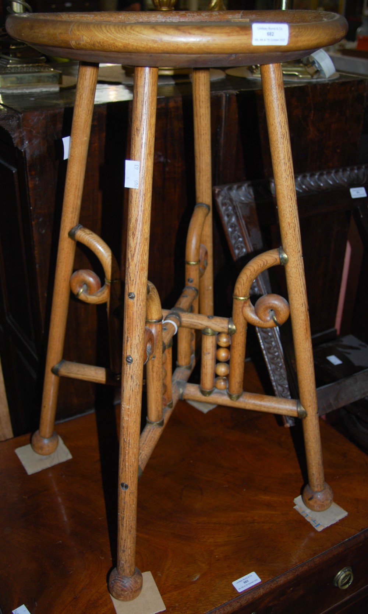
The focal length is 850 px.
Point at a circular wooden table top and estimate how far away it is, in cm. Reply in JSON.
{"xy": [180, 35], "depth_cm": 95.8}
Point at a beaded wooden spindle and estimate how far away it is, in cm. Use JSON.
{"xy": [222, 360], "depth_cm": 142.3}
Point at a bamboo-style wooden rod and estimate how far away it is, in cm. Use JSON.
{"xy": [134, 332], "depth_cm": 112.2}
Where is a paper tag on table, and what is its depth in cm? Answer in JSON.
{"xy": [270, 34], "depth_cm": 98.5}
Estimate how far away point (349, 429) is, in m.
1.696
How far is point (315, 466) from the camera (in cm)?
137.5
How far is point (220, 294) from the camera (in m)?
1.732
